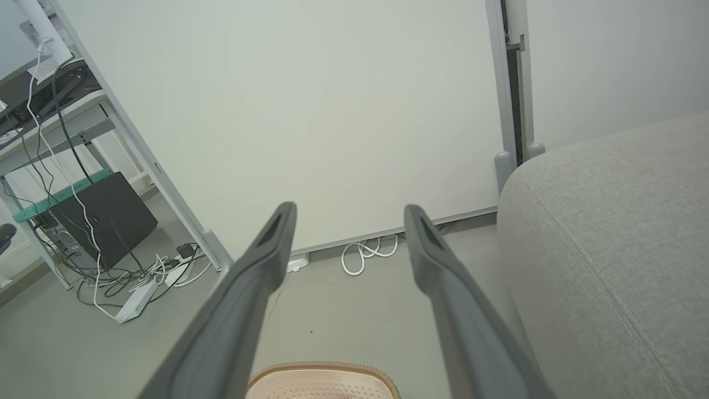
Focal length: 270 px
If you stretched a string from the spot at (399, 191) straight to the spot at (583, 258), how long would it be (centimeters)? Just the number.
54.4
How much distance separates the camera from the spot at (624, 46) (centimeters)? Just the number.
55.0
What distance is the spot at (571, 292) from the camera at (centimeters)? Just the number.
26.6
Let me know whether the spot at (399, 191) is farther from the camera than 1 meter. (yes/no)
No.
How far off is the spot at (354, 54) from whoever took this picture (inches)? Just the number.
24.7
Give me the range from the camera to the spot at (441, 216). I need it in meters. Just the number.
0.824
